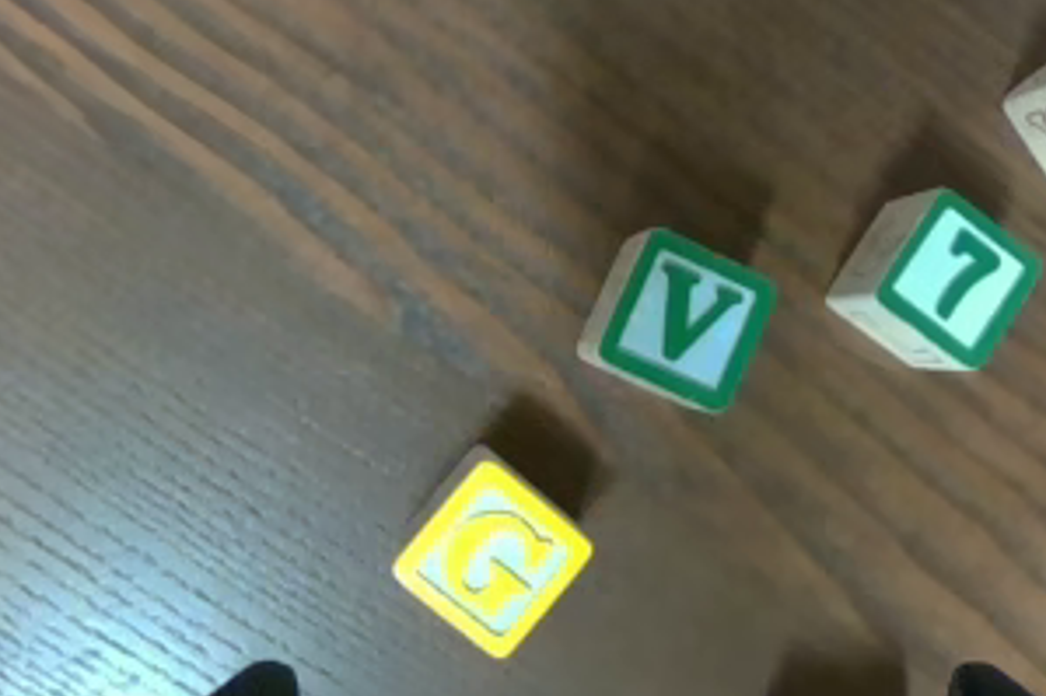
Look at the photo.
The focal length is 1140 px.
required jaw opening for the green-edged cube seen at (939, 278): 3.7 cm.
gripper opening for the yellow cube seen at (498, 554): 3.3 cm.
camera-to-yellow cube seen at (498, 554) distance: 22.9 cm.
